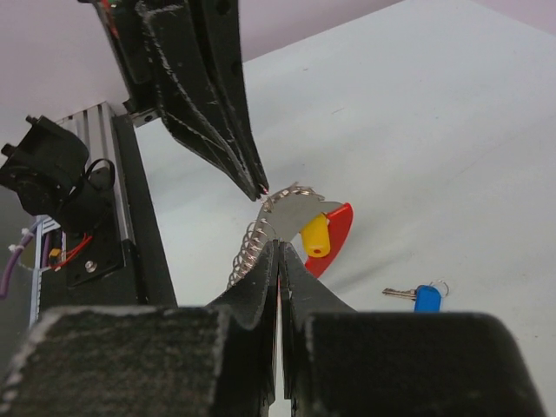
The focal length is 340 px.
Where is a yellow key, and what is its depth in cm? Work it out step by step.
Pixel: (315, 238)
Endpoints: (302, 238), (328, 234)
Size in pixels = sqrt((328 - 302)**2 + (238 - 234)**2) = 26 px
Actual size ~ 2.1 cm
Distance from the camera = focal length * actual size / size in pixels = 340 * 2.1 / 26 = 27.5 cm
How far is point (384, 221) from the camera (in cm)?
39.7
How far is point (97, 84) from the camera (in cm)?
63.8
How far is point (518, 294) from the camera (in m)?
0.322
